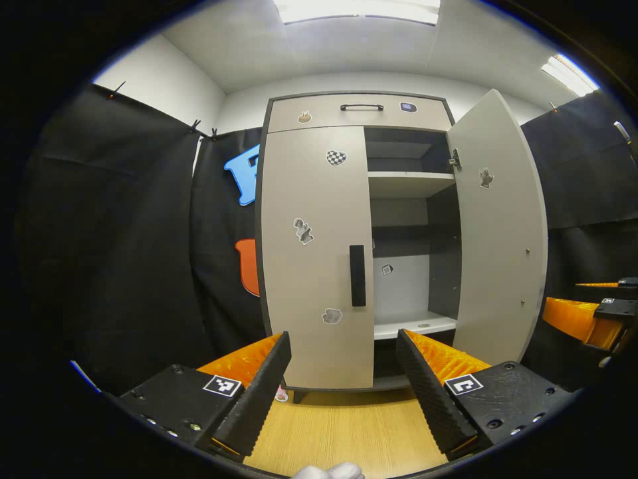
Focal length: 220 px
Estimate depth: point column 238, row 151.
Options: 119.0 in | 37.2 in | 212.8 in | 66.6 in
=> 37.2 in
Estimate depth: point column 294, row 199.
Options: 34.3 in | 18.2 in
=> 18.2 in
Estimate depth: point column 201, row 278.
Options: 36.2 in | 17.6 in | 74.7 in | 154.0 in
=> 36.2 in
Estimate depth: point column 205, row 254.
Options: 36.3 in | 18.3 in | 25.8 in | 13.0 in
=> 36.3 in
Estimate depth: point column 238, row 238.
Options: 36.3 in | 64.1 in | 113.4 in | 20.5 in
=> 36.3 in
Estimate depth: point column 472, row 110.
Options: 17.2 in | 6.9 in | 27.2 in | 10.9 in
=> 10.9 in
